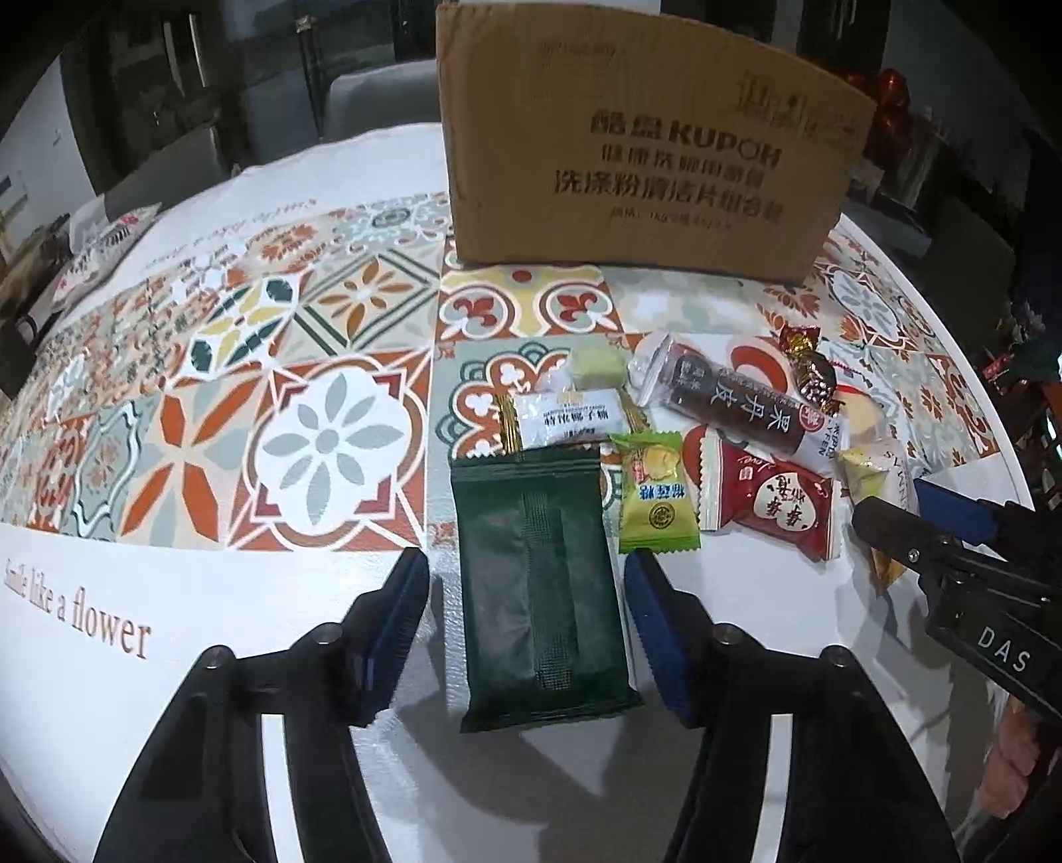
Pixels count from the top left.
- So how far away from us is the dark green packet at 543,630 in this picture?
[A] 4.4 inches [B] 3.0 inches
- A
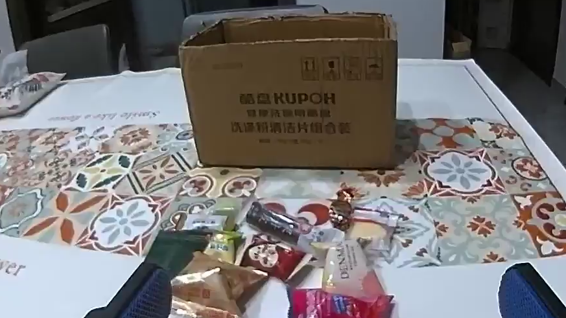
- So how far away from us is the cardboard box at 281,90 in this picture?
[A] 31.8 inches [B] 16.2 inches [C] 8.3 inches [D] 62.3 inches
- B
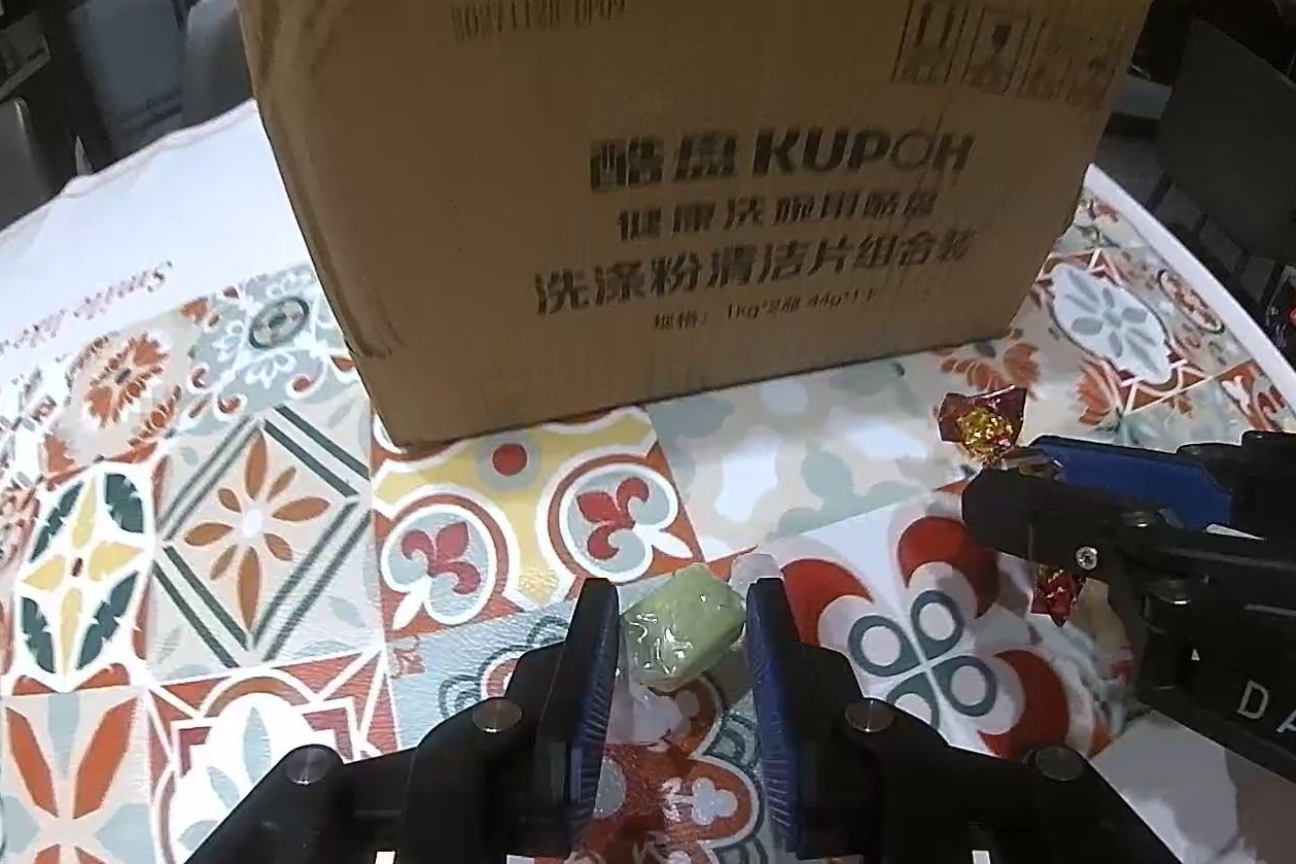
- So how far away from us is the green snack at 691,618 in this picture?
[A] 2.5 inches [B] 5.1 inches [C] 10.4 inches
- B
